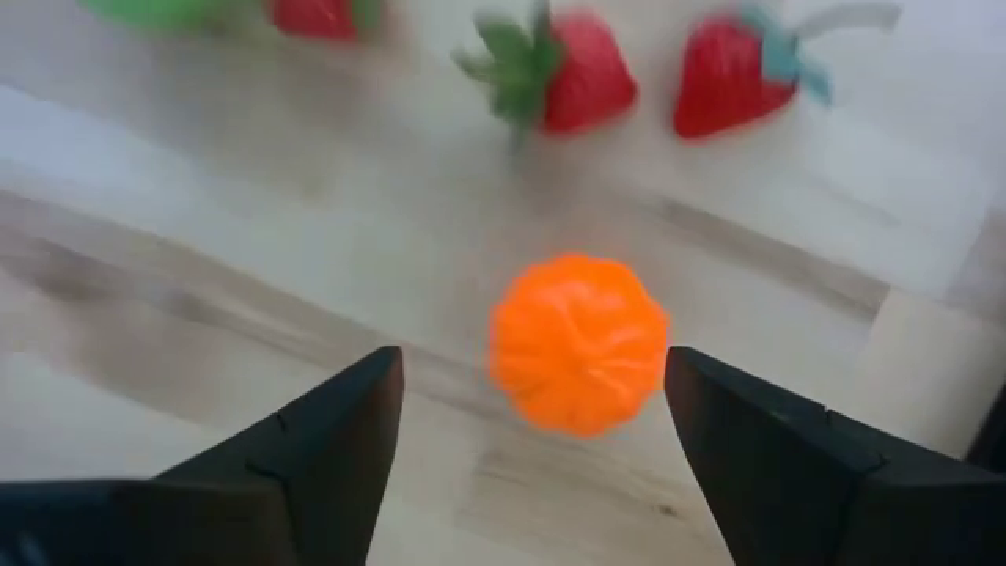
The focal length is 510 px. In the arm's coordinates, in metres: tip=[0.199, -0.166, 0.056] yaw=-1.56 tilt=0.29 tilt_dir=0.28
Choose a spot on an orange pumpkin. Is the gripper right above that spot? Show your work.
Orange pumpkin: pixel (577, 348)
Spot straight below the gripper: (548, 344)
Offset right in the picture ≈ 0.008 m
Offset up in the picture ≈ -0.001 m
Picture right, in the arm's axes = (cos(yaw), sin(yaw)) = (cos(-1.56), sin(-1.56)) = (0.011, -1.000)
Picture up, in the arm's axes = (-sin(yaw), cos(yaw)) = (1.000, 0.011)
Move = offset right × picture right + offset up × picture up = 0.008 × (0.011, -1.000) + (-0.001) × (1.000, 0.011) = (-0.001, -0.008) m
Goal = tip + move = (0.199, -0.166) + (-0.001, -0.008) = (0.198, -0.174) m
Length of the move = √((-0.001)² + (-0.008)²) = 0.008 m
Lined up (within 0.02 m)? 0.008 < 0.02, so yes
